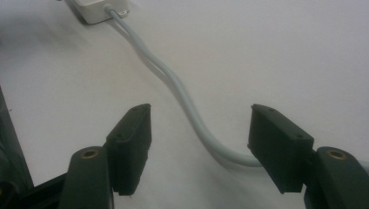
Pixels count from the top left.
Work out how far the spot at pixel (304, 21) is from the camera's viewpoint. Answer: 278 millimetres
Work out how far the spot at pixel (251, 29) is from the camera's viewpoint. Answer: 271 millimetres
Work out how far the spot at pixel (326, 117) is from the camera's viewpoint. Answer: 178 millimetres
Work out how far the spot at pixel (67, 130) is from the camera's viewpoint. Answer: 185 millimetres
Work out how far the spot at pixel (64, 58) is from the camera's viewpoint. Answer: 255 millimetres
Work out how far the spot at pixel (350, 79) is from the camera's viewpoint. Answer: 206 millimetres
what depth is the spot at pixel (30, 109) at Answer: 203 millimetres
